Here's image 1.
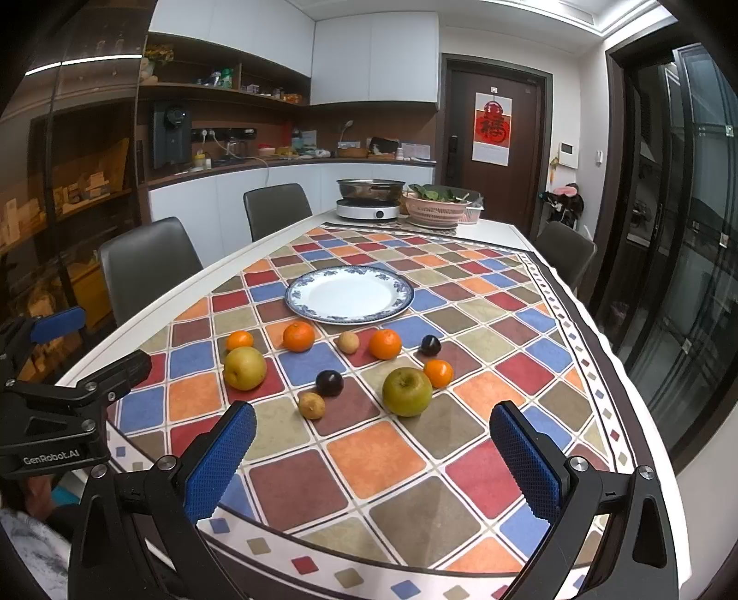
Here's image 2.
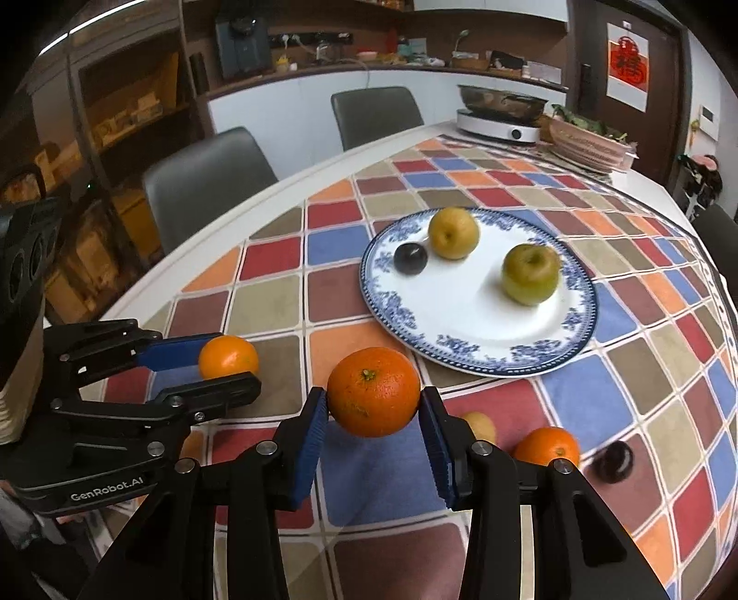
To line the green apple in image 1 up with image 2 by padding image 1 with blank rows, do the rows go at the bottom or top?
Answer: bottom
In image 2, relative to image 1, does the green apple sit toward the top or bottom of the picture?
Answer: top
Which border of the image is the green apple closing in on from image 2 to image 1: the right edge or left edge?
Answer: left edge
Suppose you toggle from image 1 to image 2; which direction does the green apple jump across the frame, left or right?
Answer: right
